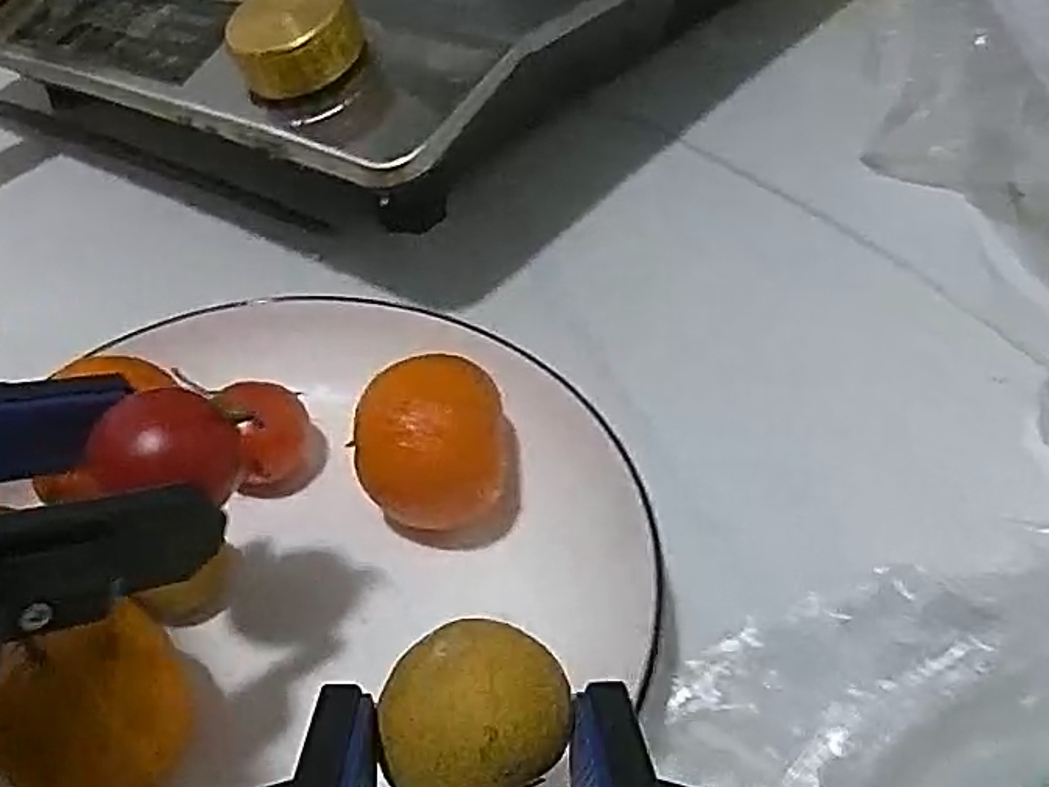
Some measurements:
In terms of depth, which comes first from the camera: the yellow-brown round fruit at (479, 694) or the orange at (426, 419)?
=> The yellow-brown round fruit, by the look of it.
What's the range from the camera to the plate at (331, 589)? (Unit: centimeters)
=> I'd say 22.6 cm.
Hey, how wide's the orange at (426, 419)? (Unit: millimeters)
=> Maybe 35 mm.
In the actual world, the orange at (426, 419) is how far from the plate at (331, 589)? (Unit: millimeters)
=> ~48 mm
